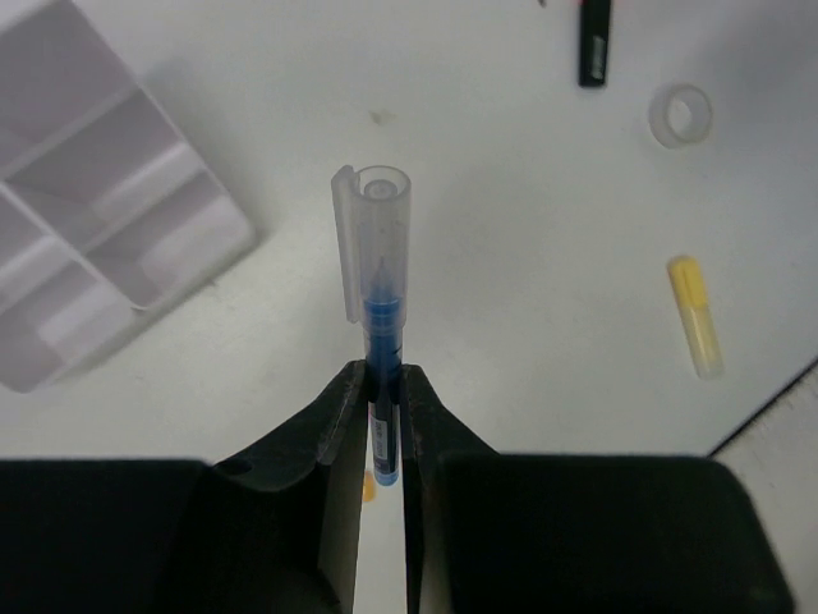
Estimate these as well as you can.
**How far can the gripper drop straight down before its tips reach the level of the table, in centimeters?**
27.6 centimeters

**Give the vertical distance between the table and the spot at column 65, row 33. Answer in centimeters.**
12.2 centimeters

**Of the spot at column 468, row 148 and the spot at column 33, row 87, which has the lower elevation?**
The spot at column 468, row 148

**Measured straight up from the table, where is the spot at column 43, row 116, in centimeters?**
9.5 centimeters

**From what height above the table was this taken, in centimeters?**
42.2 centimeters

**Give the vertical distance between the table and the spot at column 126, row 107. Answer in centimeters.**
10.3 centimeters

